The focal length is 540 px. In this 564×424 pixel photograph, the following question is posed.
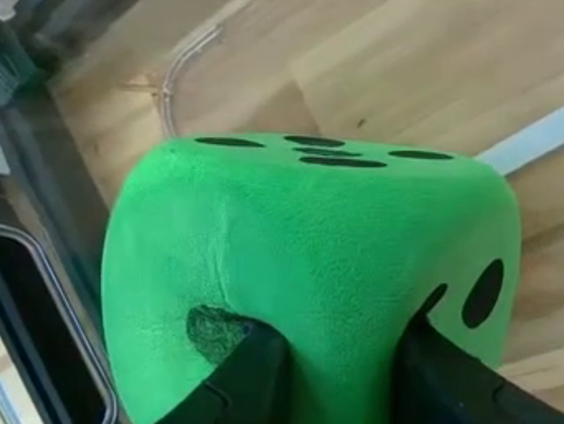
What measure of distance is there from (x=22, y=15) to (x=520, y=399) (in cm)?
22.3

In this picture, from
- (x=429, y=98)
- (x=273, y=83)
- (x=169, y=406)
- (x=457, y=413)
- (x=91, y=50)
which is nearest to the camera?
(x=457, y=413)

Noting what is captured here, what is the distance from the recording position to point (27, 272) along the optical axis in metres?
0.249

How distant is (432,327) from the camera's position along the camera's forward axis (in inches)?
3.73

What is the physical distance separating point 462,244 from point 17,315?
0.730 ft

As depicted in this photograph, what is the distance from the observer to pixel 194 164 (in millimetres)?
101

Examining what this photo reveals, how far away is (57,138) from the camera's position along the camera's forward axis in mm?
226

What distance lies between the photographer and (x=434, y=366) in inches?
3.12

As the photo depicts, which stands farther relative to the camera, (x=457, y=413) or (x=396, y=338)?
(x=396, y=338)

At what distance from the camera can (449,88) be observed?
161 millimetres

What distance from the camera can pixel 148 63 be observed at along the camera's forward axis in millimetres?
206

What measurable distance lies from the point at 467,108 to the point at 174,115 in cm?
10.6

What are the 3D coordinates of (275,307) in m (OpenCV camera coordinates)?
(-0.001, 0.016, 0.090)

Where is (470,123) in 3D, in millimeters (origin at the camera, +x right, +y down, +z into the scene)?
(56, -26, 160)

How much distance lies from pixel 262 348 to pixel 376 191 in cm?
3.2

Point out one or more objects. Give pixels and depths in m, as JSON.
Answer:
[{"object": "green die", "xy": [310, 297], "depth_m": 0.086}]

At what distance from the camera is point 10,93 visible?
218 millimetres

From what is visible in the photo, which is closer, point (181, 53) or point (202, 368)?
point (202, 368)
